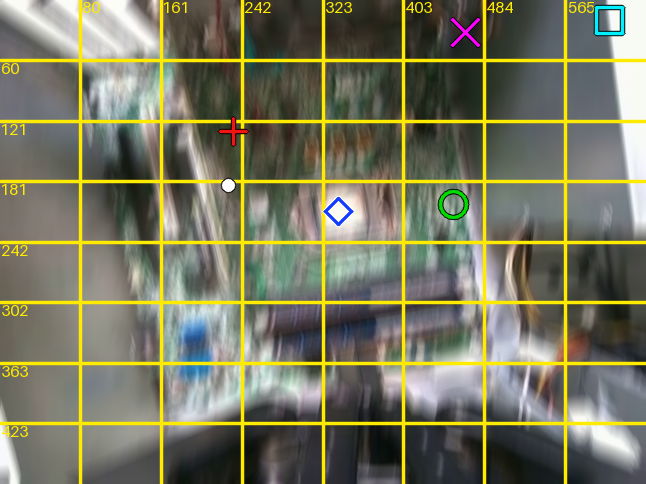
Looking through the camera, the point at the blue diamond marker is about 11.0 in away.
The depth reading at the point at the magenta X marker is 9.8 in.
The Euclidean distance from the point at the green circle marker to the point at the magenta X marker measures 4.4 in.
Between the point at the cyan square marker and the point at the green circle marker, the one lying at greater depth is the point at the green circle marker.
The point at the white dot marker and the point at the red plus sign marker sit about 2.0 in from each other.
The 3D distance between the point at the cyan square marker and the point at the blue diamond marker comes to 6.9 in.
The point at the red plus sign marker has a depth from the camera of 11.0 in.
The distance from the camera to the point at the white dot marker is 9.9 in.
